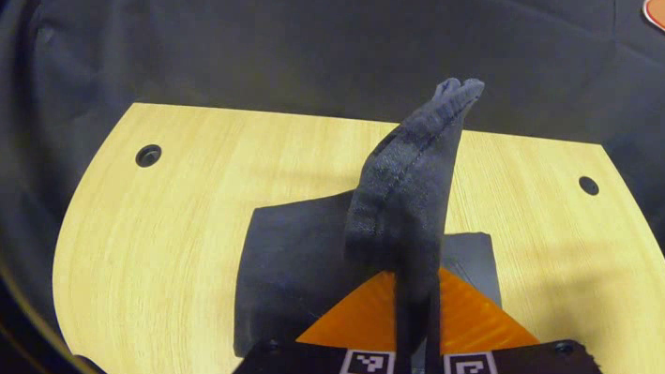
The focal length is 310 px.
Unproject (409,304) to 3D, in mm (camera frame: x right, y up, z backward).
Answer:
(30, -60, -122)

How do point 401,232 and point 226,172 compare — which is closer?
point 401,232

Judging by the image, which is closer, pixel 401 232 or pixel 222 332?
pixel 401 232

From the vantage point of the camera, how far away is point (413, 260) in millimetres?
143

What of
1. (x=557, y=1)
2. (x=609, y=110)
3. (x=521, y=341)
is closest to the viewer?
(x=521, y=341)

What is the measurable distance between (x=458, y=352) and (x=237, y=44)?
20.60 inches

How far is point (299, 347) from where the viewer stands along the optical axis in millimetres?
83

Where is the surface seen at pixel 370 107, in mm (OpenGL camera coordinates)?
(66, 167, -534)

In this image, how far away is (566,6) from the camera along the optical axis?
0.897 ft

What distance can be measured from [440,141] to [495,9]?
14.62 inches

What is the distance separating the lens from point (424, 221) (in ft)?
0.457

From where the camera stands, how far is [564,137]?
530 millimetres

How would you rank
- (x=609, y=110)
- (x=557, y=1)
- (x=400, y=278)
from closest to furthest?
(x=400, y=278)
(x=557, y=1)
(x=609, y=110)

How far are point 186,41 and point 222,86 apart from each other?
12.6 centimetres

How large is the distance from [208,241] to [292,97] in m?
0.318

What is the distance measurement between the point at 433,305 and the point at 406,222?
0.156ft

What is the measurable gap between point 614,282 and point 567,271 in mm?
112

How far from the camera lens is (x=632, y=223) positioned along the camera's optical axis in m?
0.378

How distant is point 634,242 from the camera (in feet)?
1.156

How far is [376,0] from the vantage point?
353 millimetres

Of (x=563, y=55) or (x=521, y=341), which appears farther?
(x=563, y=55)

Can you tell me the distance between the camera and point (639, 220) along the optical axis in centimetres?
38.0

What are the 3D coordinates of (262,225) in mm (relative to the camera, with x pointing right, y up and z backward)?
(-99, -61, -408)
